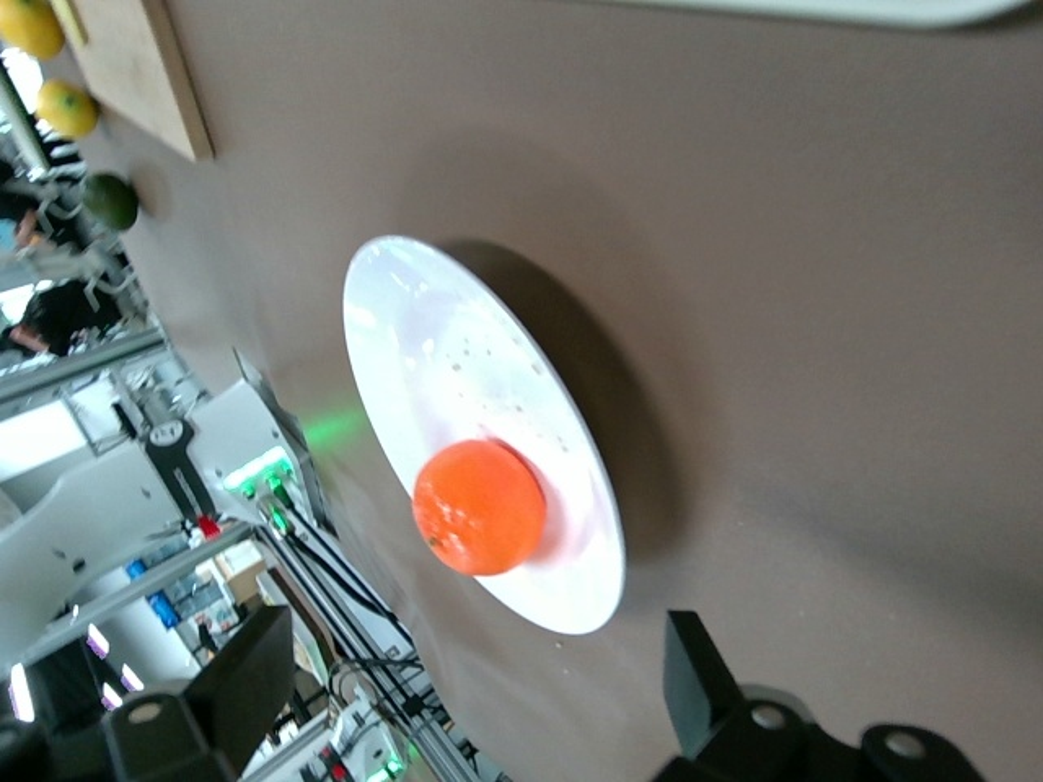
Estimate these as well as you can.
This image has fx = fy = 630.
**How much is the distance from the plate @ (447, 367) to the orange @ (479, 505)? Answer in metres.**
0.081 m

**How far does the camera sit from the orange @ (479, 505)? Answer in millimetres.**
308 mm

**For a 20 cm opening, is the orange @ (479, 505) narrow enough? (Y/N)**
Y

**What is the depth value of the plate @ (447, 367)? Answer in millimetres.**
346 mm

